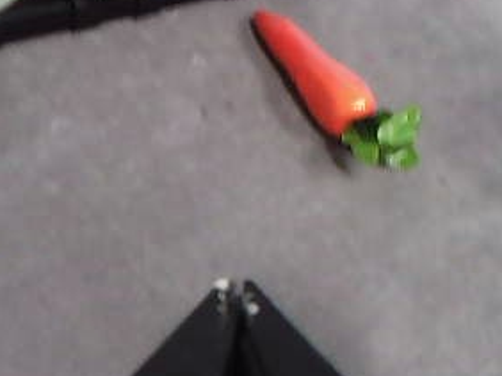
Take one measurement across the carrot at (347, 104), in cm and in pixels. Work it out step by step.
Physical size: about 14.3 cm
Endpoints: (265, 47), (416, 152)
Size in pixels = sqrt((416 - 265)^2 + (152 - 47)^2) = 184 px
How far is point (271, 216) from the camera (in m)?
0.503
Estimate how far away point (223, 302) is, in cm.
12.2
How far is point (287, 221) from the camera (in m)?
0.504
